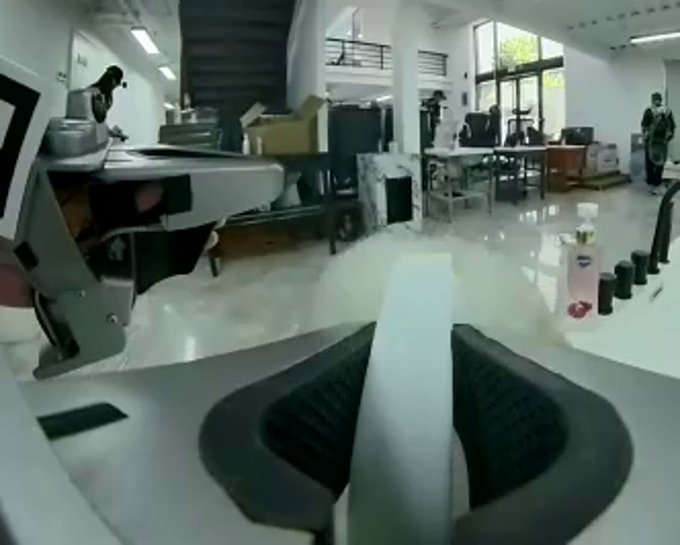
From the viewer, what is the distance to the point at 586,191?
394.2 centimetres

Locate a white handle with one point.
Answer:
(402, 441)

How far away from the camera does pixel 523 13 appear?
2839 millimetres

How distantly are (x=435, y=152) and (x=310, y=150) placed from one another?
1394 millimetres

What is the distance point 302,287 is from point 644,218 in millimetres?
3726

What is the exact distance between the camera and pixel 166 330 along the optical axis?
1.780 m

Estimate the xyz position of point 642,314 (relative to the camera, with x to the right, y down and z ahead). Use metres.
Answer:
(0.639, 0.145, 0.503)

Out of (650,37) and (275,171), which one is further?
(650,37)

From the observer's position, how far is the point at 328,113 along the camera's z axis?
3.013 m

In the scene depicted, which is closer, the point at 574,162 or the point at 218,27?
the point at 218,27

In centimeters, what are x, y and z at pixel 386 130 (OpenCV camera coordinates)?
(50.3, -167.0, 338.9)

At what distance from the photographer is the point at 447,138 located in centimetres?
374.6

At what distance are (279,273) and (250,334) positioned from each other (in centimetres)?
80.7

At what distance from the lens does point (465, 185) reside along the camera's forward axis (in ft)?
12.071

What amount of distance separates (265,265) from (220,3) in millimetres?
2908

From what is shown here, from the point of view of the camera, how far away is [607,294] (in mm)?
518

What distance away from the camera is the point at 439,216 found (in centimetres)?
350.7
